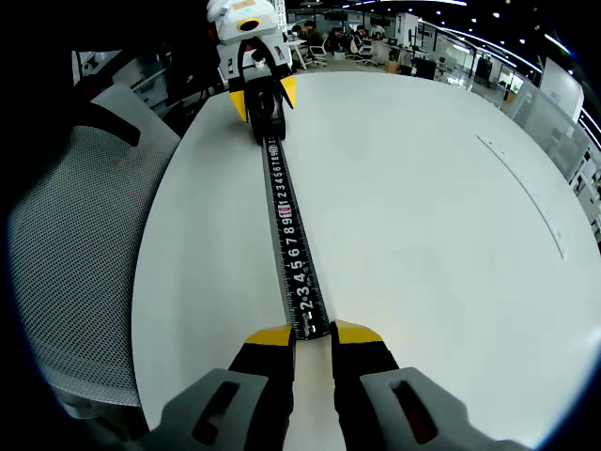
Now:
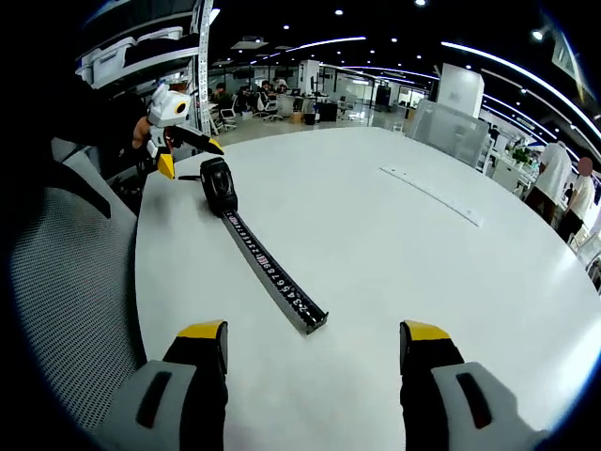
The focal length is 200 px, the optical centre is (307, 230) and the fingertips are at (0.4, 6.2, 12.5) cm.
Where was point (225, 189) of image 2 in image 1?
[270, 111]
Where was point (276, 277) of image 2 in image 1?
[291, 242]
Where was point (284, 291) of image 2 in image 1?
[292, 268]
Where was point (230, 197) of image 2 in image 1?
[275, 121]
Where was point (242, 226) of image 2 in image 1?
[281, 159]
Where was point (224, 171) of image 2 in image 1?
[272, 90]
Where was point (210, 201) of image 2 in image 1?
[254, 125]
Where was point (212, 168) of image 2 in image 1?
[258, 87]
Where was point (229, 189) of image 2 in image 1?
[275, 112]
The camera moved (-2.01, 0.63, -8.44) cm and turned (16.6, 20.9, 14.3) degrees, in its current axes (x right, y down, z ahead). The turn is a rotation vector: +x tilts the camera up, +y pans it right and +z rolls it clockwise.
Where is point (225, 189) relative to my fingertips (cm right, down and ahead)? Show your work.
Same point in image 1: (270, 111)
Lens distortion: significant, but it mostly cancels in the depth
Without the rotation = (270, 111) rotated by (-16.6, -20.9, -14.3) degrees = (171, 189)
Shift in x = 171 - 225 = -54 px
Pixels from centre = 171 - 307 = -136 px
Depth = (focal length × move right - pixels from centre × move ahead) / shift = (200 × (-2.01) - (-136) × (-8.44)) / (-54) = (-402 - 1147.84) / (-54) = -1549.84 / (-54) = 28.7 cm
Right of the camera ≈ -12.7 cm
Down from the camera ≈ -6.5 cm
Offset = (right, down, depth) - fingertips = (-12.7, -6.5, 28.7) - (0.4, 6.2, 12.5) = (-13.1, -12.7, 16.2) cm
Between the fingers? no
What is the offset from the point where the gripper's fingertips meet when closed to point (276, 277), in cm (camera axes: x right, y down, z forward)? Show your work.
Same point in image 1: (291, 242)
Lens distortion: small
Without the rotation = (291, 242) rotated by (-16.6, -20.9, -14.3) degrees = (220, 322)
Shift in x = 220 - 276 = -56 px
Pixels from centre = 220 - 307 = -87 px
Depth = (focal length × move right - pixels from centre × move ahead) / shift = (200 × (-2.01) - (-87) × (-8.44)) / (-56) = (-402 - 734.28) / (-56) = -1136.28 / (-56) = 20.3 cm
Right of the camera ≈ -3.3 cm
Down from the camera ≈ 4.9 cm
Offset = (right, down, depth) - fingertips = (-3.3, 4.9, 20.3) - (0.4, 6.2, 12.5) = (-3.7, -1.3, 7.8) cm
Between the fingers? no
